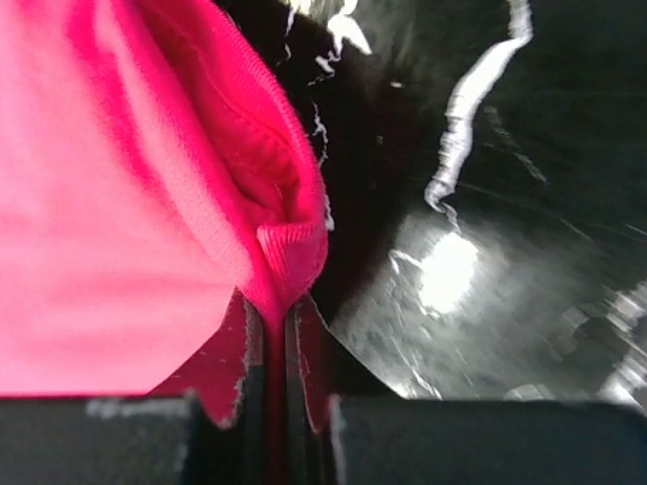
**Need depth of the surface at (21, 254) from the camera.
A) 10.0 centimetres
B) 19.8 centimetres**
B) 19.8 centimetres

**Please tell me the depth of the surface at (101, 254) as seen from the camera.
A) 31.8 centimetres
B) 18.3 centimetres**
B) 18.3 centimetres

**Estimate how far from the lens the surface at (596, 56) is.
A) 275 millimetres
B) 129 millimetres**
B) 129 millimetres

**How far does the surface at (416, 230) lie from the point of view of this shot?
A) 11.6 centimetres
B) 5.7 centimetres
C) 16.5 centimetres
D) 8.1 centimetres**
C) 16.5 centimetres

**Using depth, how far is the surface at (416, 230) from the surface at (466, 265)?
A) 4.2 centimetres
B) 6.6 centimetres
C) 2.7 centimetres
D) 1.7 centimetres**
D) 1.7 centimetres

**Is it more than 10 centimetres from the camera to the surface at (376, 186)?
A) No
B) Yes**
B) Yes

